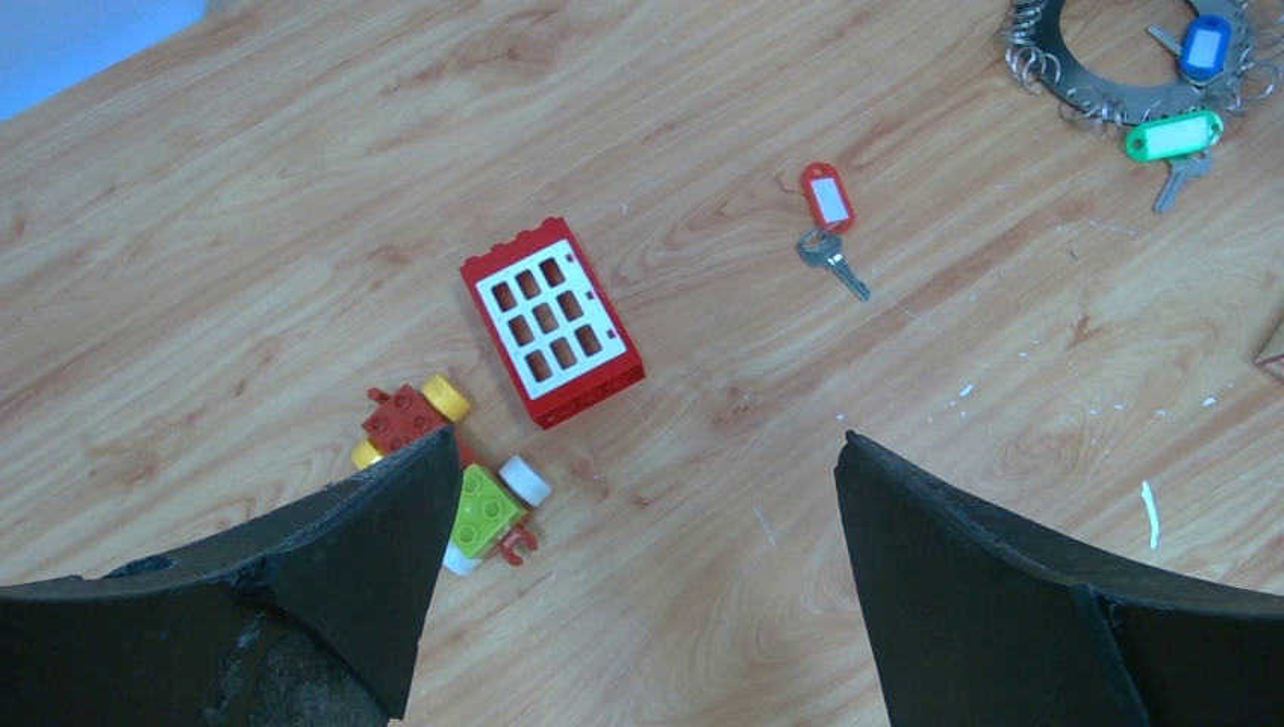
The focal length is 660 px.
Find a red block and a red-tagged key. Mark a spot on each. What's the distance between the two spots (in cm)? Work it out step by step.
Red block: at (554, 326), depth ≈ 34.5 cm
Red-tagged key: at (822, 182), depth ≈ 38.9 cm
Gap across the image ≈ 17.6 cm
Depth gap = 38.9 - 34.5 = 4.4 cm
Distance = √(gap across the image² + depth gap²) = √(17.6² + 4.4²) = 18.1 cm
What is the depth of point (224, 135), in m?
0.427
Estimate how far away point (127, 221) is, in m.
0.413
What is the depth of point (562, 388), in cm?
33.2
